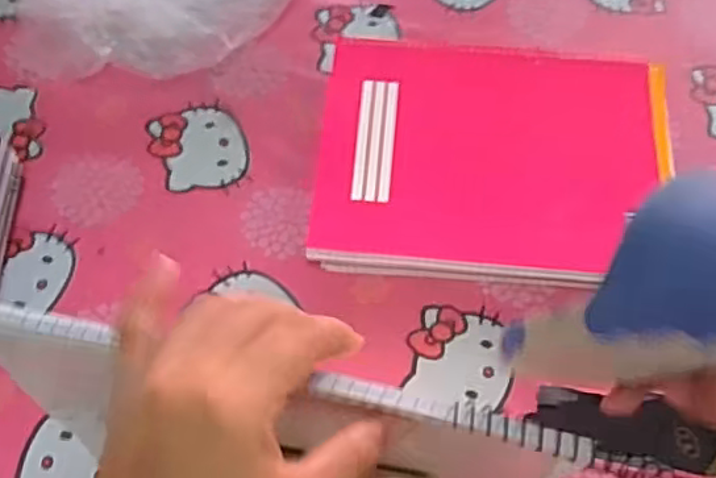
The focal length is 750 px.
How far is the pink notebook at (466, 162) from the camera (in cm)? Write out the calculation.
Opposite edges: (317, 146), (670, 176)
Real span ≈ 26.5 cm
Apparent span = √((670 - 317)² + (176 - 146)²) = 354 px
Distance = focal length · real span / apparent span = 750 · 26.5 / 354 = 56.1 cm
